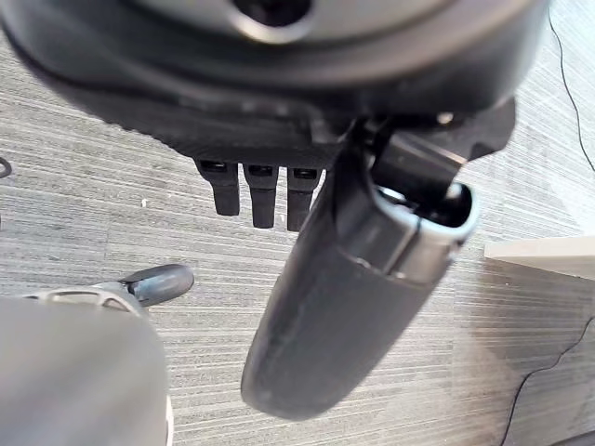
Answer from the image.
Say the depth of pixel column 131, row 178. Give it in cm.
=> Approximately 57.8 cm.
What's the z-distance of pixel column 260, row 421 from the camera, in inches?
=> Its depth is about 25.8 in.
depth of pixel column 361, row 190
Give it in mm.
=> It's about 55 mm away.
